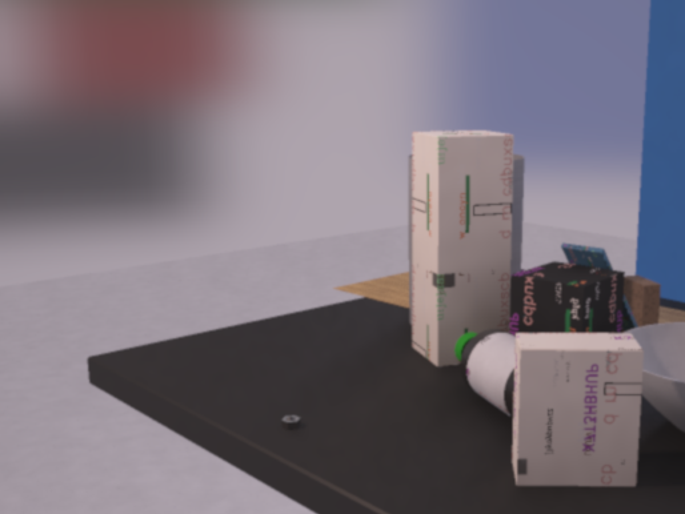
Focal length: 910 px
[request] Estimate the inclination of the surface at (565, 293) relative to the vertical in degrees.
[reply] 0°
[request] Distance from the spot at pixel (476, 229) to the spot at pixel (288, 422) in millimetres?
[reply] 262 mm
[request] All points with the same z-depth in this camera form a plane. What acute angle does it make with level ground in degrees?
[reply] 78°
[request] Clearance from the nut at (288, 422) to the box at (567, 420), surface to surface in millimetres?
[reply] 175 mm
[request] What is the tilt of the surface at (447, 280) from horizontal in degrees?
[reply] 90°
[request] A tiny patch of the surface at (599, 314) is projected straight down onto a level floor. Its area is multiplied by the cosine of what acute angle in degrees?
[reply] 90°
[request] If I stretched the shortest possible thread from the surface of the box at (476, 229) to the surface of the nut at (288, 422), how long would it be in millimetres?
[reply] 183 mm
